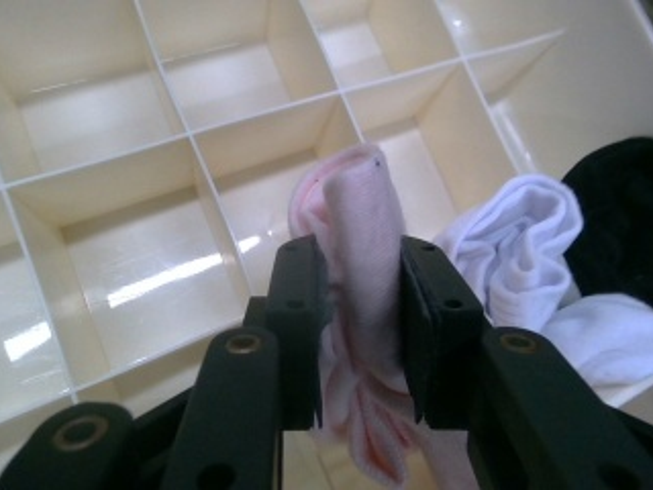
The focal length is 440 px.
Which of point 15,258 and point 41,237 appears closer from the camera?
point 41,237

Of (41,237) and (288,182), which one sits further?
(288,182)

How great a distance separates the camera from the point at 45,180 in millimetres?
132

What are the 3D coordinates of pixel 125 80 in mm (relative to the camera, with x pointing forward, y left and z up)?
(189, 87, 71)

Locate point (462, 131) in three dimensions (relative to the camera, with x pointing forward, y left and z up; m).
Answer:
(0.195, -0.059, 0.050)

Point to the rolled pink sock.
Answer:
[362, 233]

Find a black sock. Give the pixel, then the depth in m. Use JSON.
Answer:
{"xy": [643, 217], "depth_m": 0.167}

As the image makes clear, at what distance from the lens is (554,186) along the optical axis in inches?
6.09

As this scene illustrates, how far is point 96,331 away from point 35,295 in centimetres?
2.7

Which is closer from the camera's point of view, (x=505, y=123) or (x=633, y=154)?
(x=633, y=154)

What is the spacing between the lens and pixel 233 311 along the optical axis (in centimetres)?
18.1

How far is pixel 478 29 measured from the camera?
234mm

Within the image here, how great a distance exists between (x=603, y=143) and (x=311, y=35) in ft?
0.447

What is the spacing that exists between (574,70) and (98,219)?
0.703 feet

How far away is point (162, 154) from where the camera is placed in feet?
0.486

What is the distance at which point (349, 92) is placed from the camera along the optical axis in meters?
0.165

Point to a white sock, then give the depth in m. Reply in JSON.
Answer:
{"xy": [537, 254], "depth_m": 0.140}

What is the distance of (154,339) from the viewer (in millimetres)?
172

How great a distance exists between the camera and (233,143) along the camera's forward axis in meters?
0.164

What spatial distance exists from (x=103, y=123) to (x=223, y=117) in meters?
0.050
